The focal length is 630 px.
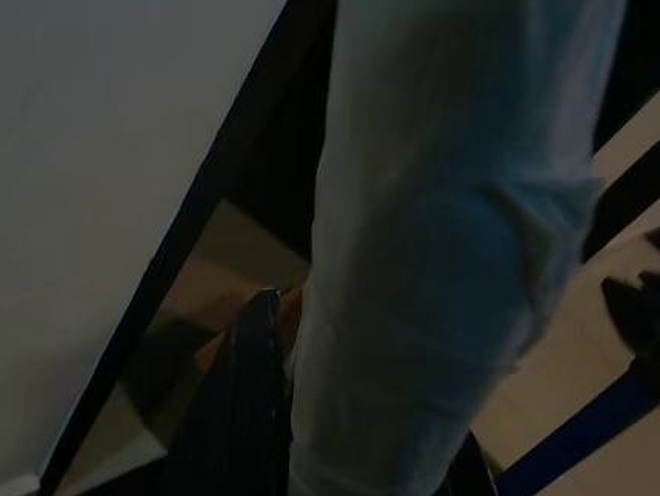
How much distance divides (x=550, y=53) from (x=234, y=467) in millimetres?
50

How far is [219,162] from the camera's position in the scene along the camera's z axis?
1.545 feet

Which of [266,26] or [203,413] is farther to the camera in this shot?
[266,26]

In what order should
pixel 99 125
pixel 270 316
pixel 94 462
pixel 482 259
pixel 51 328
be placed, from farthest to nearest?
pixel 94 462 → pixel 51 328 → pixel 99 125 → pixel 270 316 → pixel 482 259

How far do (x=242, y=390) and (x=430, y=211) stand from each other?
0.035m

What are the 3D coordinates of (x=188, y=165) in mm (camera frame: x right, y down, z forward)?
(-105, -61, 459)

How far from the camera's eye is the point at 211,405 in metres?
0.074

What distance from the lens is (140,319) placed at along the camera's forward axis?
0.585 m

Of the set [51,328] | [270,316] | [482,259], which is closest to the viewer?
[482,259]

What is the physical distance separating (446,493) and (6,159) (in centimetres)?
33.7

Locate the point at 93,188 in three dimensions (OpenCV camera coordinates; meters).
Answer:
(-0.157, -0.039, 0.402)

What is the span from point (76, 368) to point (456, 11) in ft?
2.042

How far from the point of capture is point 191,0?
33.8 centimetres

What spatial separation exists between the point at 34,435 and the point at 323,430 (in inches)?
27.54

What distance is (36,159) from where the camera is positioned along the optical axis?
34.9 centimetres

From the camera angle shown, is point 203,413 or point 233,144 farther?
point 233,144

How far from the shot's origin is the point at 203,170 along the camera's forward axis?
0.472m

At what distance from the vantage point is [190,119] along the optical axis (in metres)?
0.419

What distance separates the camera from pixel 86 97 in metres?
0.340

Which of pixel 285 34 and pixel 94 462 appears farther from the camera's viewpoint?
pixel 94 462

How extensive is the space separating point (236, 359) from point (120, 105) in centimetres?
32.2

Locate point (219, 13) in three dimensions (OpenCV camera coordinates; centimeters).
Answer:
(-6.4, -13.6, 35.9)

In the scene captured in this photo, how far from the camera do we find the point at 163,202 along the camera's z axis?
1.550 ft
